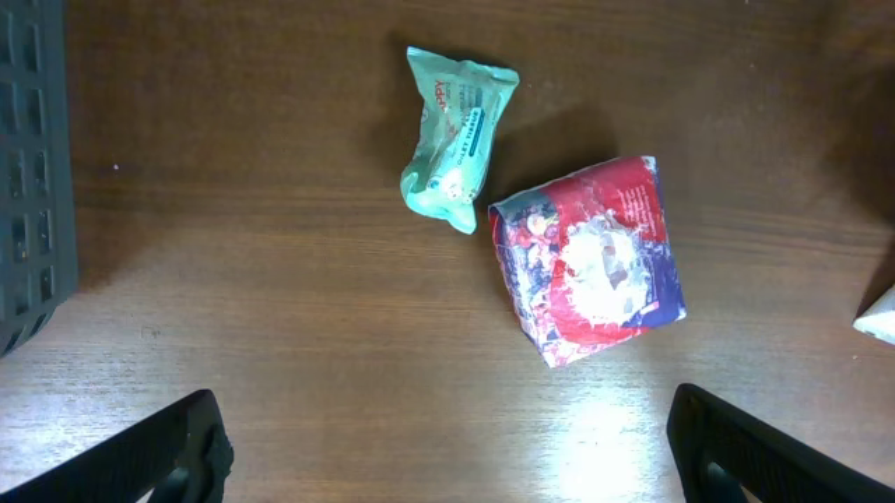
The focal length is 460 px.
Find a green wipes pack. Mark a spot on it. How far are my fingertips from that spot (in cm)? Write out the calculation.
Where the fingertips would meet: pixel (443, 413), depth ≈ 9.5 cm
Green wipes pack: pixel (464, 88), depth ≈ 31.2 cm
Ahead = object depth - fingertip depth = 31.2 - 9.5 = 21.7 cm
Right of the fingertips ≈ 1.2 cm
Down from the fingertips ≈ -14.7 cm
Straight-line distance = sqrt(ahead^2 + right^2 + down^2) = sqrt(21.7^2 + 1.2^2 + (-14.7)^2) = 26.2 cm
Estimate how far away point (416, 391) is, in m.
0.390
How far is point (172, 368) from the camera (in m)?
0.359
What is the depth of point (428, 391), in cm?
39.1
